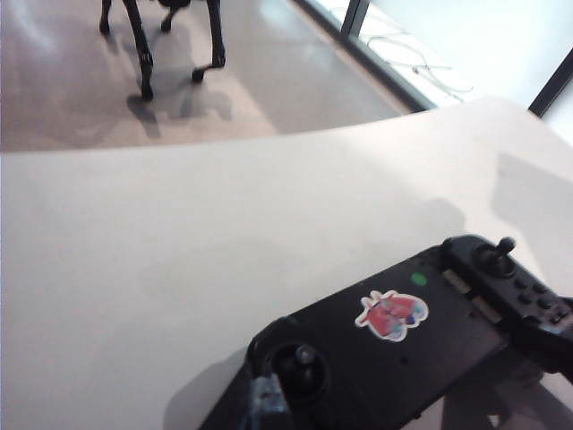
How far do the fingertips need to slide left or right to match up with the reddish sticker located at column 390, row 313? Tell me briefly.
Answer:
About 6.9 centimetres to the right.
Determine the axial distance between the fingertips and the reddish sticker located at column 390, row 313. Tell me briefly.
Answer:
Estimated 13.1 centimetres.
